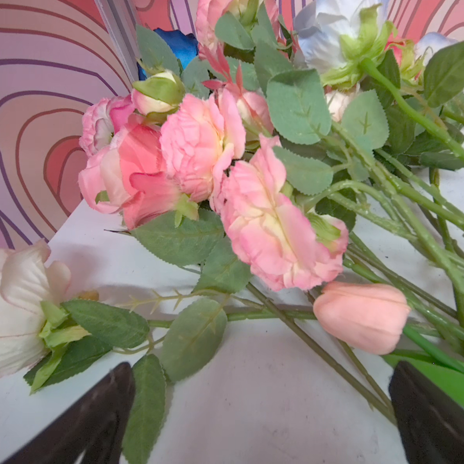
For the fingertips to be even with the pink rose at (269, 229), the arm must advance 4.4 centimeters.
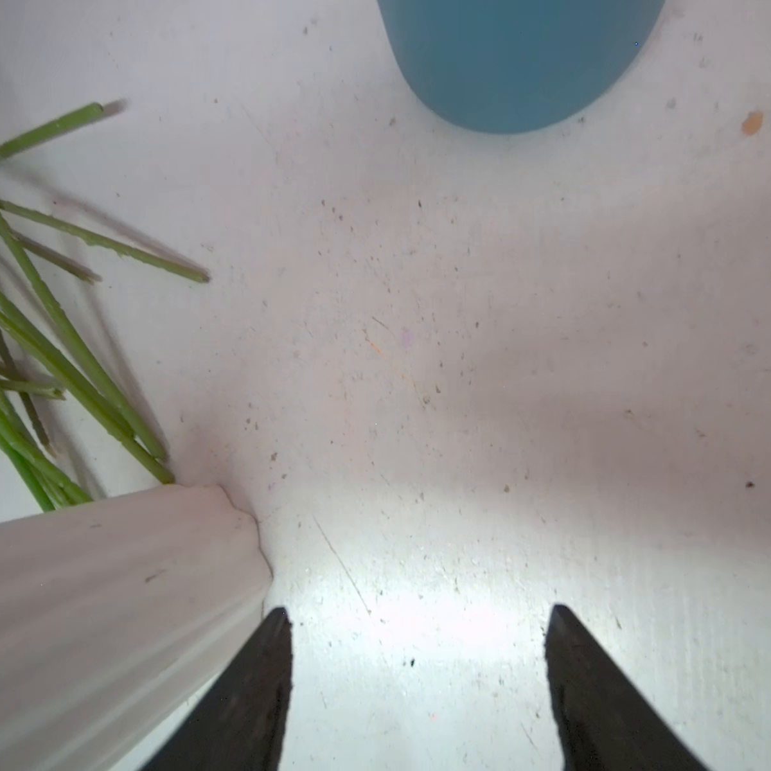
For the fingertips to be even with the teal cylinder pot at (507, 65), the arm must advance 10.0 centimeters.
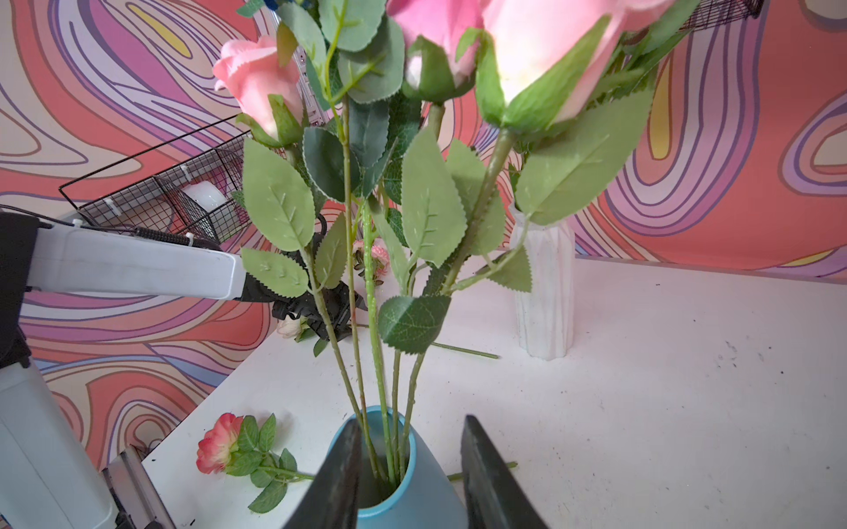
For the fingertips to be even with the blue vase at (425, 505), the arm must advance 5.7 centimeters.
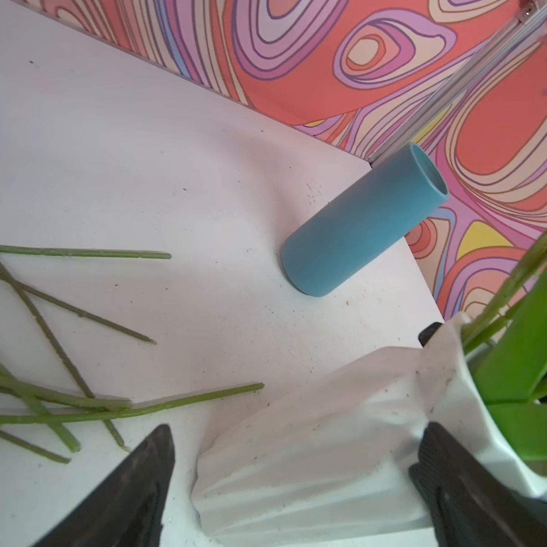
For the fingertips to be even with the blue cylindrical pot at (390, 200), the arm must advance 26.2 centimeters.
